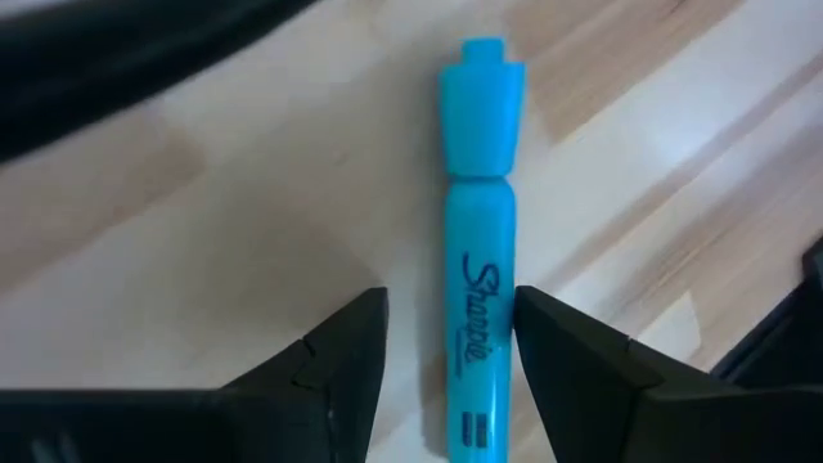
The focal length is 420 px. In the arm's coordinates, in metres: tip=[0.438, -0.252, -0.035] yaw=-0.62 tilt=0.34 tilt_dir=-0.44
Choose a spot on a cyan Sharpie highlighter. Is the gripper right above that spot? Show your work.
Cyan Sharpie highlighter: at (479, 232)
Going straight down, the gripper lands at: (452, 308)
Offset right in the picture ≈ 0.000 m
Offset up in the picture ≈ 0.024 m
Picture right, in the arm's axes = (cos(yaw), sin(yaw)) = (cos(-0.62), sin(-0.62)) = (0.814, -0.581)
Picture up, in the arm's axes = (-sin(yaw), cos(yaw)) = (0.581, 0.814)
Move = offset right × picture right + offset up × picture up = 0.000 × (0.814, -0.581) + 0.024 × (0.581, 0.814) = (0.014, 0.020) m
New position = tip + move = (0.438, -0.252) + (0.014, 0.020) = (0.452, -0.232) m
Distance to move = √(0.014² + 0.020²) = 0.024 m
Lined up (within 0.02 m)? 0.024 ≥ 0.02, so no
